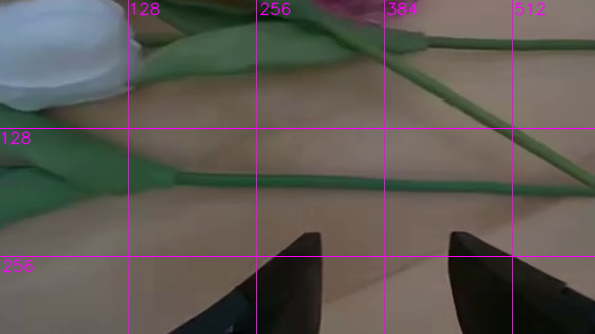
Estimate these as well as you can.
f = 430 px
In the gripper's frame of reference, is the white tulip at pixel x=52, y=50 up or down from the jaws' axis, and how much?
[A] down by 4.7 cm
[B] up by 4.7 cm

B

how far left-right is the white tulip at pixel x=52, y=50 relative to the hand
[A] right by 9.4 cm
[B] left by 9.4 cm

B

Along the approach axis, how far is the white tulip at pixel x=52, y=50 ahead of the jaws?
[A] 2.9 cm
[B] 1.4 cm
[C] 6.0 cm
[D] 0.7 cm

A

